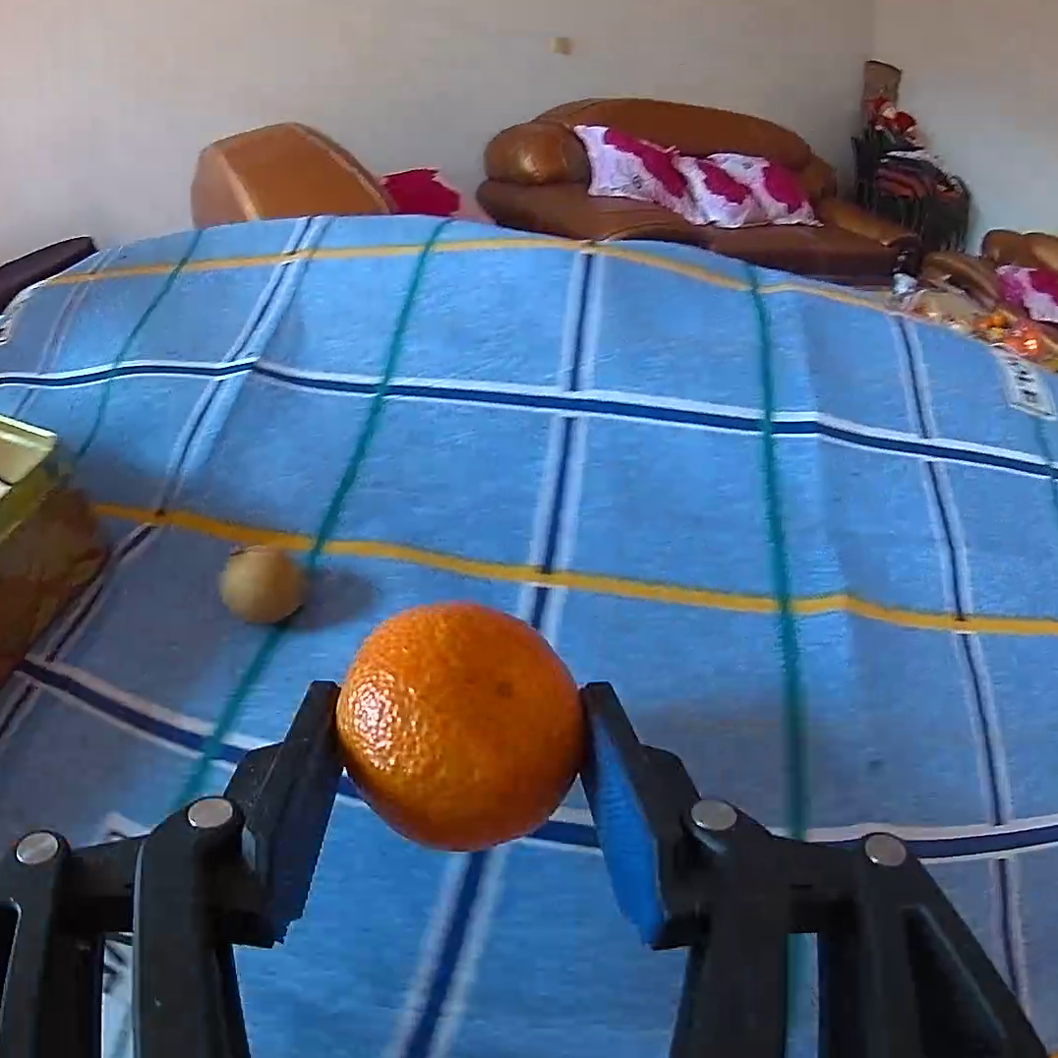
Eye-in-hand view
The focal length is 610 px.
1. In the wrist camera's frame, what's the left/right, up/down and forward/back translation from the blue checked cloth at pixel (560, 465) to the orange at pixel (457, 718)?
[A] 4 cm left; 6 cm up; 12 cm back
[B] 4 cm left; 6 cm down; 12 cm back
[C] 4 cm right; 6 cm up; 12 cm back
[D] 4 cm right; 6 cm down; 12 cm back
B
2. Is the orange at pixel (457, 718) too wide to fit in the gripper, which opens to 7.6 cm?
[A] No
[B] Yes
A
